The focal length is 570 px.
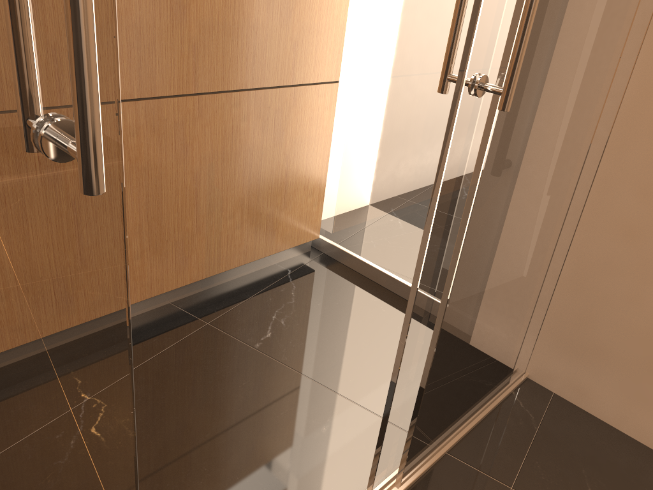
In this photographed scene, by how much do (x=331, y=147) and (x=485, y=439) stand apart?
5.14ft

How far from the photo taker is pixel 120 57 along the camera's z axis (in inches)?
73.2

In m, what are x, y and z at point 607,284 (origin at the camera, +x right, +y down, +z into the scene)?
(1.01, 0.14, 2.03)

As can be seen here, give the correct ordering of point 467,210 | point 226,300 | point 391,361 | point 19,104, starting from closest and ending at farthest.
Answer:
point 19,104 → point 467,210 → point 391,361 → point 226,300

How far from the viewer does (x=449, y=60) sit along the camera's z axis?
3.97 ft

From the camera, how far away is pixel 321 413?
203 cm

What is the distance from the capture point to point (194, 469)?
1.75 metres

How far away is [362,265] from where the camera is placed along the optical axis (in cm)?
293

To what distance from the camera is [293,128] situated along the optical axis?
101 inches

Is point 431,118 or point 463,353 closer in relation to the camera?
point 463,353

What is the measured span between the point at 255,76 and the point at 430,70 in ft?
2.40

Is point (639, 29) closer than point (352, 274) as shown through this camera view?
Yes

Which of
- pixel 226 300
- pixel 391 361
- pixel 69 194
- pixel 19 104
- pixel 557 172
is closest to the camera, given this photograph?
pixel 19 104

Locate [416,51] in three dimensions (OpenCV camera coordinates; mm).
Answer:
(380, -822, 2401)

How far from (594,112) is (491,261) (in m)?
0.57

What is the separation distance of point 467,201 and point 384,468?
857mm

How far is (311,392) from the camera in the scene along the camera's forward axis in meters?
2.12

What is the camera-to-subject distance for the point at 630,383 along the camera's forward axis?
2063mm

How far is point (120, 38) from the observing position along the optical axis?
1833 millimetres

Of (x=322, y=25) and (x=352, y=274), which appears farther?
(x=352, y=274)

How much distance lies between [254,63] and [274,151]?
1.37 ft

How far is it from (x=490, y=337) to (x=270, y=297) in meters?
1.15

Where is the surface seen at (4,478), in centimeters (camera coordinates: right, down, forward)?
(-41, 29, 71)
